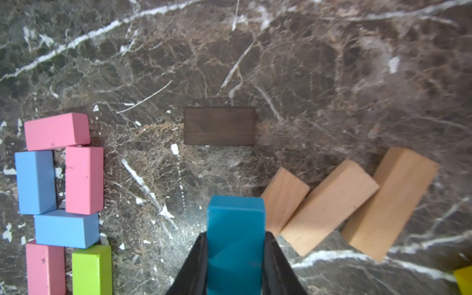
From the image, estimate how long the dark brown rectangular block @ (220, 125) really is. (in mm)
I'd put the dark brown rectangular block @ (220, 125) at 59 millimeters.

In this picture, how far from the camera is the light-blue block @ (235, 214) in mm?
That's 80 millimeters.

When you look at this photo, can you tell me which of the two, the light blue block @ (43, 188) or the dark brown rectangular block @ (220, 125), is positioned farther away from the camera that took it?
The light blue block, I'd say.

